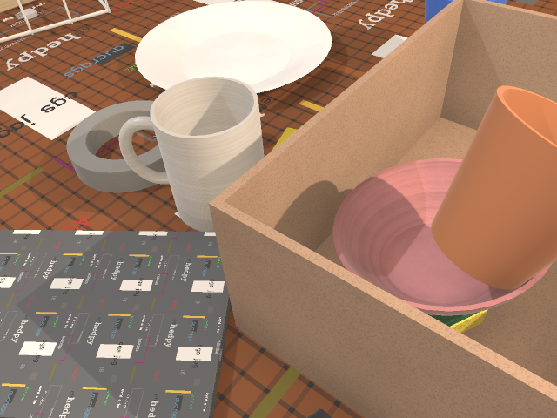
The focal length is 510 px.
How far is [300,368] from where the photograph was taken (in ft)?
1.046

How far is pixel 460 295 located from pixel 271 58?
1.266 feet

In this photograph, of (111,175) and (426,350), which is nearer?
(426,350)

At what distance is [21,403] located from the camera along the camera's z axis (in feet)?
1.010

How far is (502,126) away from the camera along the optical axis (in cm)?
23.3

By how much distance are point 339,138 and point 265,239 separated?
0.401 feet

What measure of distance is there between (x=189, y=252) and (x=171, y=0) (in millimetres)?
500

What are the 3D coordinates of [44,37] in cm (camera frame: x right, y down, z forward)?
(-31.4, -23.0, 68.1)

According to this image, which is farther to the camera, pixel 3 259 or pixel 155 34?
pixel 155 34

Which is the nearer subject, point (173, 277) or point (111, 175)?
point (173, 277)

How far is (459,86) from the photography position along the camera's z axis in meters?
0.464

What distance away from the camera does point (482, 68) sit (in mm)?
440

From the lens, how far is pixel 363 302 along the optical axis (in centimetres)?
22.5

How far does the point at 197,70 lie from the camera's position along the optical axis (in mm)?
587

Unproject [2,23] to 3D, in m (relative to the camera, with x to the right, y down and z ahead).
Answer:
(-0.393, -0.265, 0.722)

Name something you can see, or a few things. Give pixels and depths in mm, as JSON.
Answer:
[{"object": "mug", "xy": [204, 155], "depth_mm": 354}, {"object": "plate", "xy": [235, 44], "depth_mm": 626}, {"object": "cup", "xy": [505, 193], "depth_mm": 236}]

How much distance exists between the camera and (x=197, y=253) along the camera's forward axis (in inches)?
15.07

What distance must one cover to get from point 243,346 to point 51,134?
32.6 cm
